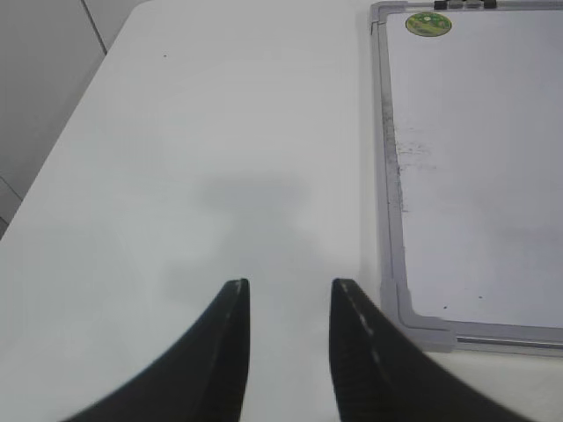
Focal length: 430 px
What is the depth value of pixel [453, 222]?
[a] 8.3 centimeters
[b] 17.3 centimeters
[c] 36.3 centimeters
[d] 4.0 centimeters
[c]

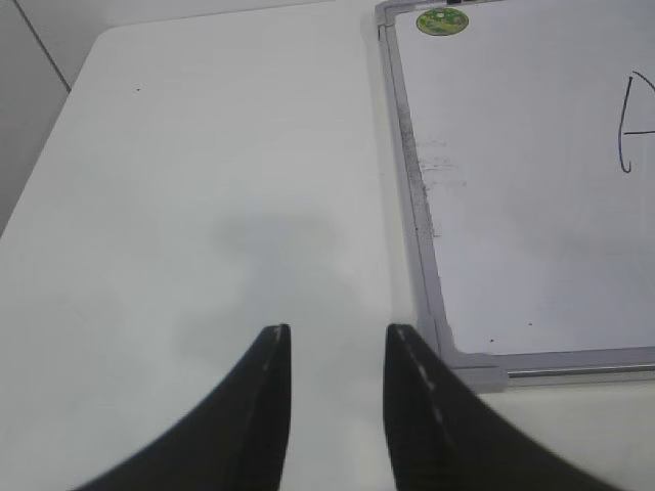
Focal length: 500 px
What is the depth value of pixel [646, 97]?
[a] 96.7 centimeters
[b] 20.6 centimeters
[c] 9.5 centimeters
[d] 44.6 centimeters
[d]

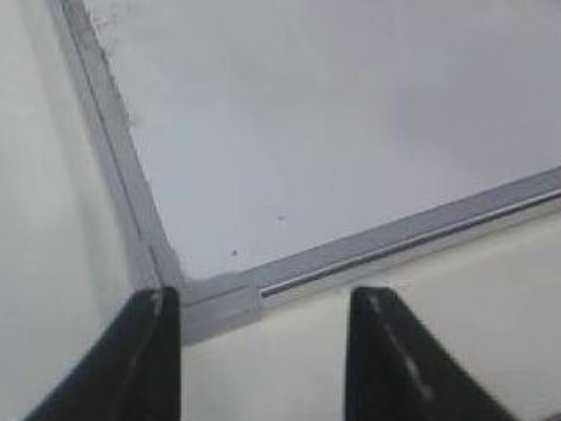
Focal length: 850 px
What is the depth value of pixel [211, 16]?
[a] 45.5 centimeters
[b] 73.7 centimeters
[a]

